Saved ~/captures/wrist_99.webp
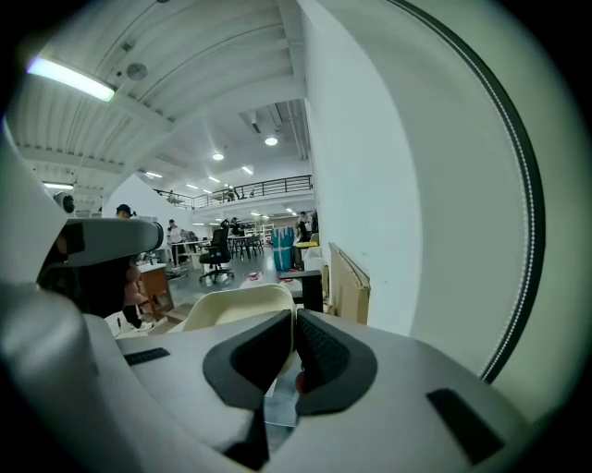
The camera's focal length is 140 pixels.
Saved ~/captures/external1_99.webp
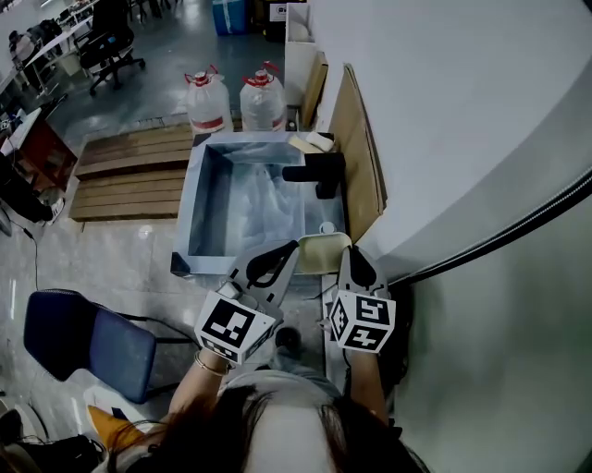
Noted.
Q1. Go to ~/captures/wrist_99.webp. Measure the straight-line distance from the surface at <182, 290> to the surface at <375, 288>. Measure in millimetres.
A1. ~2970 mm.

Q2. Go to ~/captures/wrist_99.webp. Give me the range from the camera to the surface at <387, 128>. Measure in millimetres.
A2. ~85 mm.

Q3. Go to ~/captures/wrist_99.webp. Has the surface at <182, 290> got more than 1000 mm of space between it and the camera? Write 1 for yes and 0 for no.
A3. 1

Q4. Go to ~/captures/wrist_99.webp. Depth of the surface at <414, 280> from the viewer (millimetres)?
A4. ~80 mm.

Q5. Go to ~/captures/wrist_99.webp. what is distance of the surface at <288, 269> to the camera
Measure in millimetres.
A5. ~2767 mm.

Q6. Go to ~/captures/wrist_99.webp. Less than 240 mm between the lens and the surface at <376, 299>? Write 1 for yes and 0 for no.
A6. 1

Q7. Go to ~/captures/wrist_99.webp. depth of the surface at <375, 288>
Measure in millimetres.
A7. ~159 mm.

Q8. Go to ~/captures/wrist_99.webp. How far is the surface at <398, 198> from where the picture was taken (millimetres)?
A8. ~97 mm.

